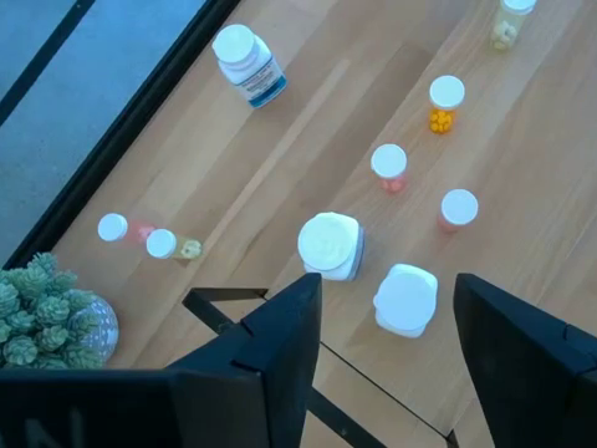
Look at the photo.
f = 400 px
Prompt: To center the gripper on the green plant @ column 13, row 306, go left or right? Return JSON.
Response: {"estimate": "left"}

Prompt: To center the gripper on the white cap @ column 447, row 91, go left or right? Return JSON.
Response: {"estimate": "right"}

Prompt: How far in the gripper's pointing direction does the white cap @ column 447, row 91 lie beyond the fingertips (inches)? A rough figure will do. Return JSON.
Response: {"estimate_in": 9}

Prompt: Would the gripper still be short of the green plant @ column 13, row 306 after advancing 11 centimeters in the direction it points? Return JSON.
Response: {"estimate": true}

